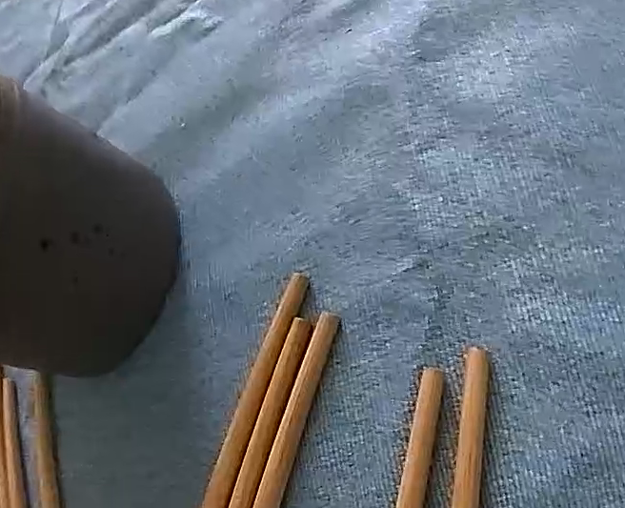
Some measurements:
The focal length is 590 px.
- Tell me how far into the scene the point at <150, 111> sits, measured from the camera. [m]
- 0.219 meters.
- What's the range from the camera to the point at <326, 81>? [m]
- It's roughly 0.180 meters from the lens.
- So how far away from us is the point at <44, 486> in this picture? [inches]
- I'd estimate 7.1 inches.
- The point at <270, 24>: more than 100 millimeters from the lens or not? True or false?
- True
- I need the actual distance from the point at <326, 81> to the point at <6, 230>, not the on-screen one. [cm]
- approx 10.2 centimeters
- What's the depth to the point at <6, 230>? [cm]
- Approximately 12.8 centimeters.
